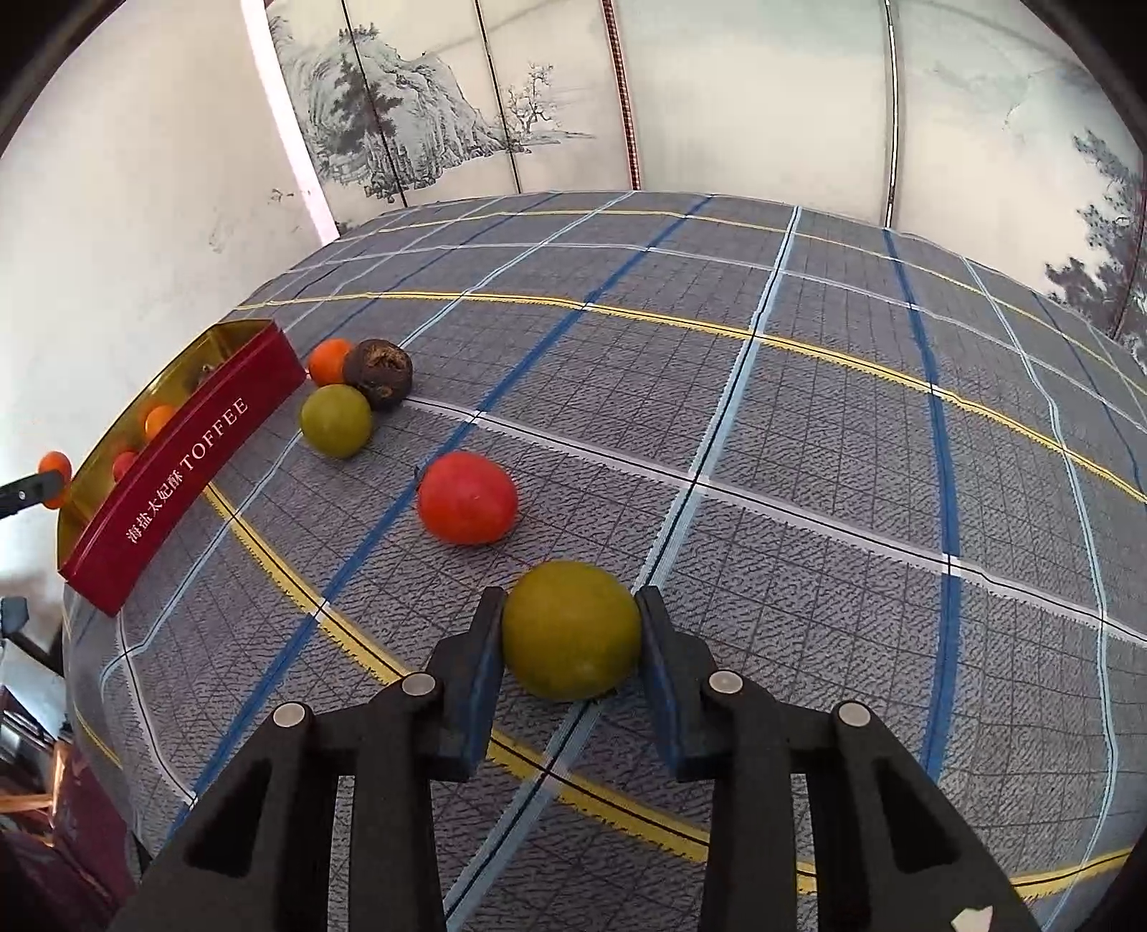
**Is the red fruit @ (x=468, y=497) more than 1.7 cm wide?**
yes

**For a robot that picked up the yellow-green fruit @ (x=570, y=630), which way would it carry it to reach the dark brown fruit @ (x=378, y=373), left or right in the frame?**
left

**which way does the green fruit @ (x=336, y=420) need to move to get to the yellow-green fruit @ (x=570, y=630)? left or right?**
right

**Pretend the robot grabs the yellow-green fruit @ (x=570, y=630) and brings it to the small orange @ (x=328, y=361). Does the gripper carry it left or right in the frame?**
left

